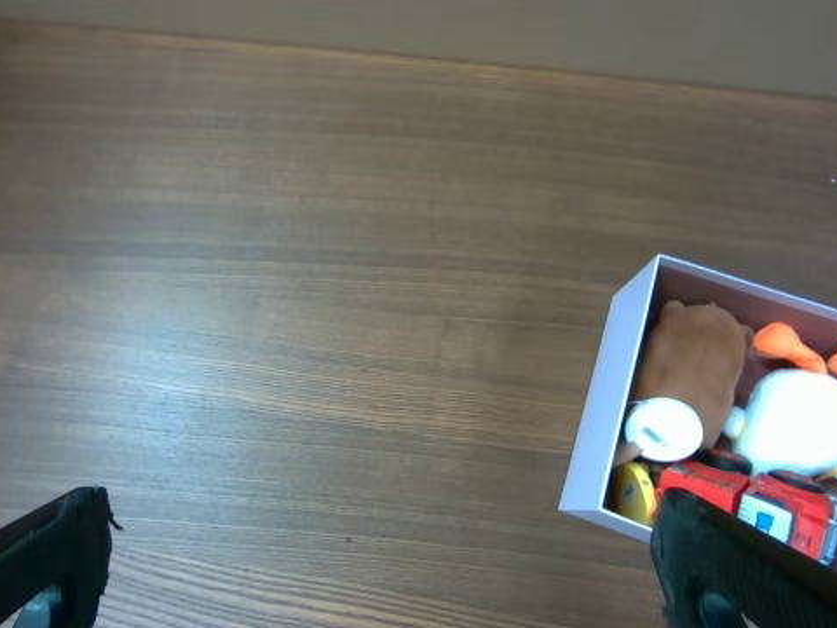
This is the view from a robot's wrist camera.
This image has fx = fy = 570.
How far sideways must you move the gripper to be aligned with the white duck plush at column 806, row 430? Answer in a sentence. -> Lining my fingers up with the white duck plush at column 806, row 430 takes a sideways move of 300 millimeters right.
What lateral correction lines the TCP up with the brown plush at column 689, row 368? Answer in a sentence. -> The lateral offset of the brown plush at column 689, row 368 from the gripper fingertips is 213 millimeters right.
How far in front of the end effector tip, along its axis, is the white duck plush at column 806, row 430? Answer in a sentence. -> In the pointing direction, the distance still to close between the jaws and the white duck plush at column 806, row 430 is 253 millimeters.
Moving forward 400 millimeters along where it's aimed, does the hand stay short of the brown plush at column 689, row 368? (yes/no) -> no
